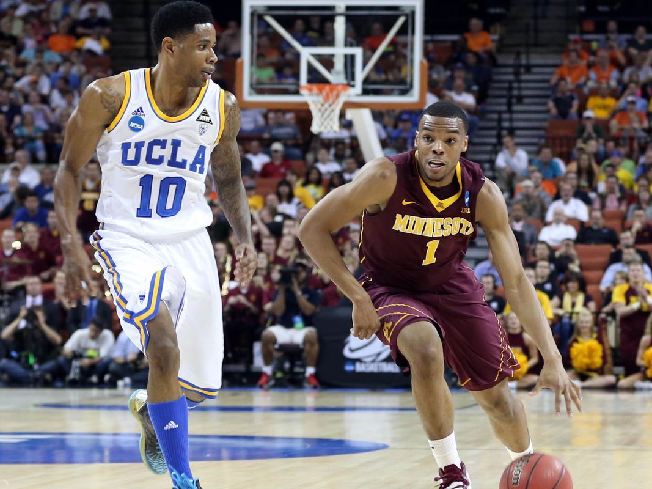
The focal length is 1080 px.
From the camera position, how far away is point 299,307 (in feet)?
44.8

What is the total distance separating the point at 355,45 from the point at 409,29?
27.6 inches

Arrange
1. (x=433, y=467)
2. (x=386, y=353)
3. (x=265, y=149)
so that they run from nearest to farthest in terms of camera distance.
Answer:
1. (x=433, y=467)
2. (x=386, y=353)
3. (x=265, y=149)

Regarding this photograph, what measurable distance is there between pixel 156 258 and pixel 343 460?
2.31m

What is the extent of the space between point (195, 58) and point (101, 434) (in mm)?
4097

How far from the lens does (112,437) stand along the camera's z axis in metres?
8.07

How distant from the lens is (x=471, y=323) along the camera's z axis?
5.16m

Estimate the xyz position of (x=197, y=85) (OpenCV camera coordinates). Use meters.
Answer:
(-0.61, -0.75, 5.09)

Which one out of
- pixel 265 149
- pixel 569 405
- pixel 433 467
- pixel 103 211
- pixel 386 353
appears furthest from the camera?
pixel 265 149

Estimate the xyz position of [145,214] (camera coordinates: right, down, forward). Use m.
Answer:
(-0.85, -0.14, 5.08)

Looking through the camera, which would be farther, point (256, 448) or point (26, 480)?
point (256, 448)

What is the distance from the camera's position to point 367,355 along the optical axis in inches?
518

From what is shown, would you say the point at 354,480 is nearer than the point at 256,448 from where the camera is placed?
Yes

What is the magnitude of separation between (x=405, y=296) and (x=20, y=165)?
13.5 m

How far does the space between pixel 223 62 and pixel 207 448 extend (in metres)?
14.2

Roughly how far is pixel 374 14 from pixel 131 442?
7127 millimetres

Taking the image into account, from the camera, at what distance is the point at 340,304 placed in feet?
44.3

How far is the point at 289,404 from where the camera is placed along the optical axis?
36.6 ft

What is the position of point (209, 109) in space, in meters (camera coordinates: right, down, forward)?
(-0.56, -0.65, 5.24)

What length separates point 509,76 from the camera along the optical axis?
65.9 ft

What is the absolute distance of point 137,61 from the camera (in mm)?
21999

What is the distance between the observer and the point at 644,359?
12.9m

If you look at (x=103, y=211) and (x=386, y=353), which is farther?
(x=386, y=353)
